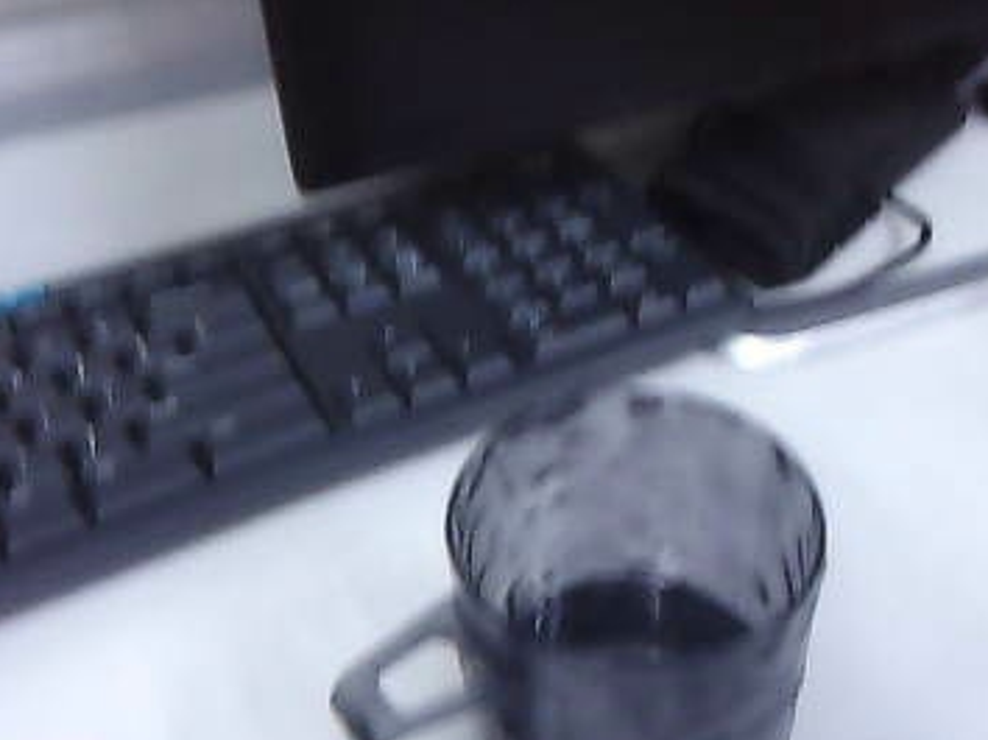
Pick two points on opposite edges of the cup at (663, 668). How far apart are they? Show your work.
True span ≈ 8.2 cm
Opposite edges: (450, 550), (784, 735)
Apparent span = sqrt((784 - 450)^2 + (735 - 550)^2) = 382 px
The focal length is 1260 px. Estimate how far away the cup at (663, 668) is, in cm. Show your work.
Depth = focal length * true span / apparent span = 1260 * 8.2 / 382 = 27.0 cm
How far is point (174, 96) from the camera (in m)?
0.440
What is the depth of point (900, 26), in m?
0.443
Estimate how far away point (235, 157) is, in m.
0.463
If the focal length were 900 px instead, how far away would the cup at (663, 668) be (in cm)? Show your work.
Depth = focal length * true span / apparent span = 900 * 8.2 / 382 = 19.3 cm
